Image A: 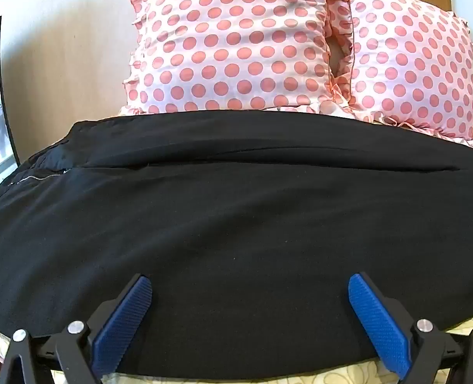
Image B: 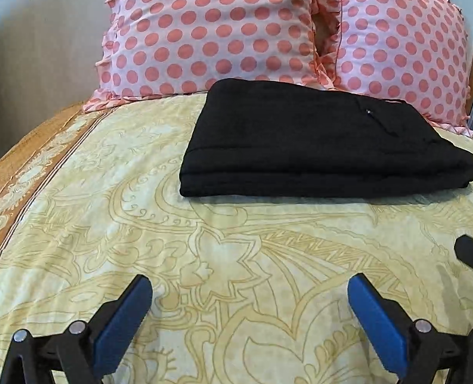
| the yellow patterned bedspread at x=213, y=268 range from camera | 13 centimetres |
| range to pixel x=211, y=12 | 35 centimetres |
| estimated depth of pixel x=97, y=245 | 15 centimetres |
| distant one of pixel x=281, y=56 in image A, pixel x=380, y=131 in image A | Pixel x=281, y=56 in image A |
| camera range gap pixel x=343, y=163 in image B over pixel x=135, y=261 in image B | 3 centimetres |
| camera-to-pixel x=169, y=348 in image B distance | 9 centimetres |
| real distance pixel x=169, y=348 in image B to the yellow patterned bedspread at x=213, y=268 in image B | 5 centimetres |
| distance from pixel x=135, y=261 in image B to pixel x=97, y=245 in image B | 4 centimetres |
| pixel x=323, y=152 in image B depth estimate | 18 centimetres |
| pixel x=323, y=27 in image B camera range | 43 centimetres |
